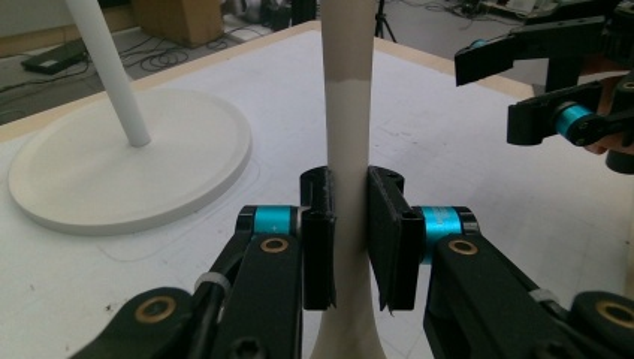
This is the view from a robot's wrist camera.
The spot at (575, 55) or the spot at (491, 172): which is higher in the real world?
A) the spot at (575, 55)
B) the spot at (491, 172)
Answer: A) the spot at (575, 55)
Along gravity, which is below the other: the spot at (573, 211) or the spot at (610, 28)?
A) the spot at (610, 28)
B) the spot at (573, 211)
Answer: B) the spot at (573, 211)
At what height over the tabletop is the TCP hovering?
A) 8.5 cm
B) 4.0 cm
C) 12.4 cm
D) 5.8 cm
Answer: C) 12.4 cm
